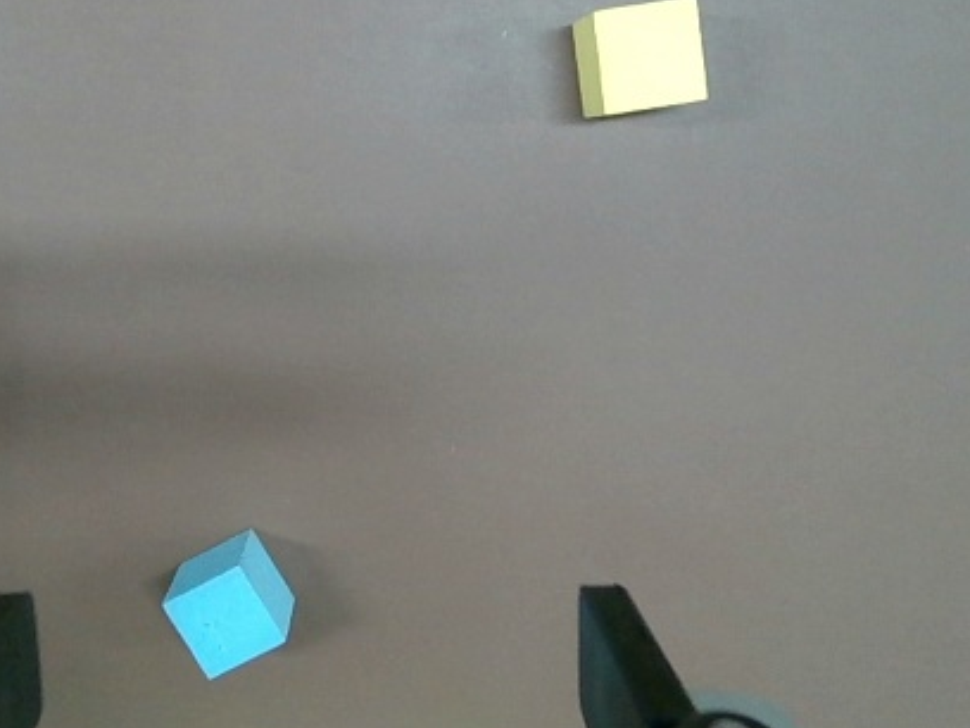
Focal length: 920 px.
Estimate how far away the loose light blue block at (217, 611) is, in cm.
59.5
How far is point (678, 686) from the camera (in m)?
0.12
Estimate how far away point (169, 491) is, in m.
0.64
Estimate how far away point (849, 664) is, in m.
0.64
